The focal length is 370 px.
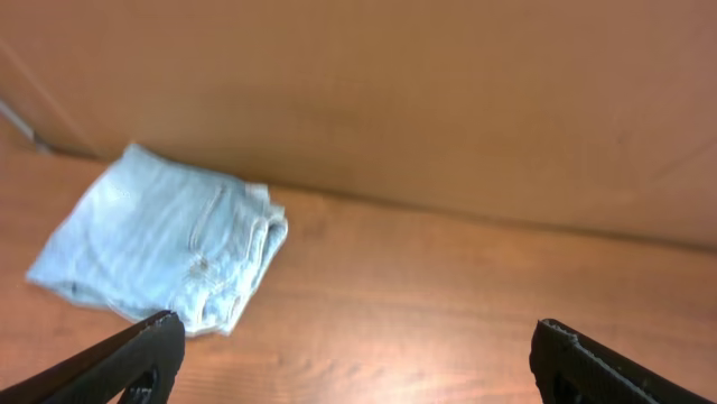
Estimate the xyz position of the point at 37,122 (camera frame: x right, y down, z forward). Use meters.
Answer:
(-0.478, -0.119, 0.533)

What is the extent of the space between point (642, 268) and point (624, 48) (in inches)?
17.96

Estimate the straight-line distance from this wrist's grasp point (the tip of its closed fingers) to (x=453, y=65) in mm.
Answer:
324

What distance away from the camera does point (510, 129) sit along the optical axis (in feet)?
1.394

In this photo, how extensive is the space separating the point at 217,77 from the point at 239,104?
43 mm

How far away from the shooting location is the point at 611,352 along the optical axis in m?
0.072

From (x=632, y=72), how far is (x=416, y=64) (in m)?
0.203

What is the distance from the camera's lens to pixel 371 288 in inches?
20.66

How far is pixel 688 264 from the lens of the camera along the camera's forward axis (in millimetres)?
632

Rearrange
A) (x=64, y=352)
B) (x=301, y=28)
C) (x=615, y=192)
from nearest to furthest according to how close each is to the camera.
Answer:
1. (x=301, y=28)
2. (x=64, y=352)
3. (x=615, y=192)

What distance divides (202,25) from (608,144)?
0.467m

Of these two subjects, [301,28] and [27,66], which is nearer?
[301,28]

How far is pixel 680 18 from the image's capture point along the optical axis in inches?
11.49

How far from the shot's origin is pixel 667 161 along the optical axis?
447 mm

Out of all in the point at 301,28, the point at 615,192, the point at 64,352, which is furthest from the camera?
the point at 615,192

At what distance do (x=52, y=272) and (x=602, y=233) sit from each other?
32.36 inches

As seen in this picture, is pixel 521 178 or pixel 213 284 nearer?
pixel 213 284

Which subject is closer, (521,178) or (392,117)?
(392,117)

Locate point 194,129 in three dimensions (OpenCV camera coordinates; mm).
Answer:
(-228, -101, 497)

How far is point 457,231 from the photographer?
601 mm

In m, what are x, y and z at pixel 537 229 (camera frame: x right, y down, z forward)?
(0.306, 0.045, 0.628)

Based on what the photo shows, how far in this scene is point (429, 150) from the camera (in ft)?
1.565

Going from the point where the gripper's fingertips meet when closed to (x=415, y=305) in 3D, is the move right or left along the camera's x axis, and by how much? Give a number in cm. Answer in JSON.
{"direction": "right", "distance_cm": 7.9}

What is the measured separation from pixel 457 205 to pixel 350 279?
215 millimetres

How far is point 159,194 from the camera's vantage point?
1.651 ft

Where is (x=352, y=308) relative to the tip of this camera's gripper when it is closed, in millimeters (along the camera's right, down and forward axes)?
(-10, 111, 410)

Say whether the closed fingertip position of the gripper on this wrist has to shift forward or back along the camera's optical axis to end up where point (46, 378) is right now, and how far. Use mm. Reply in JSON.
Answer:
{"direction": "back", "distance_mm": 35}
